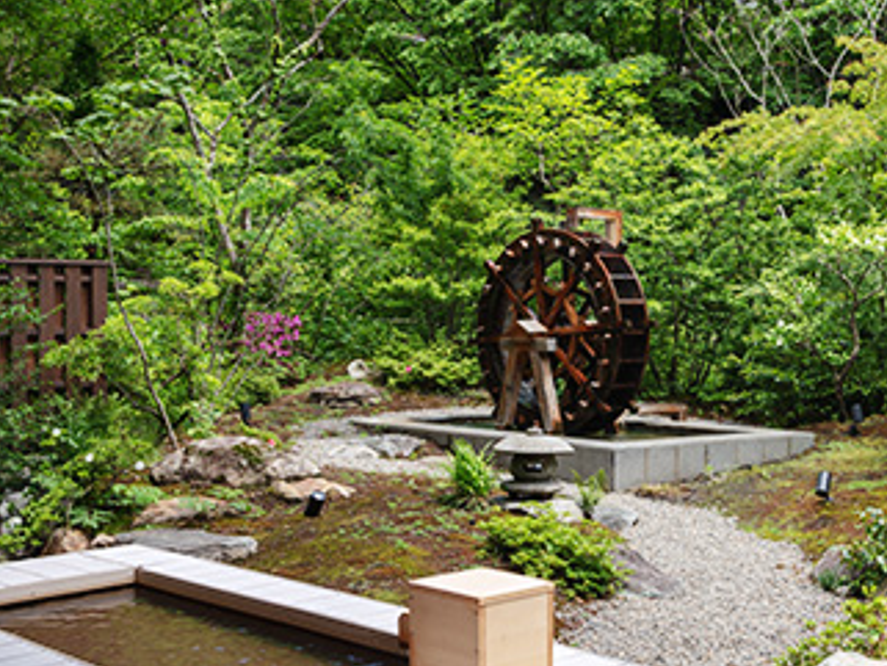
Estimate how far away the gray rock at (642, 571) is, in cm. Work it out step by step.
Edges: (615, 549), (672, 593)
Actual span ≈ 39.3 cm
Span in pixels = √((672 - 615)² + (593 - 549)²) = 72 px
Focal length ≈ 1180 px
Distance from the camera = focal length × actual span / span in pixels = 1180 × 39.3 / 72 = 644.1 cm
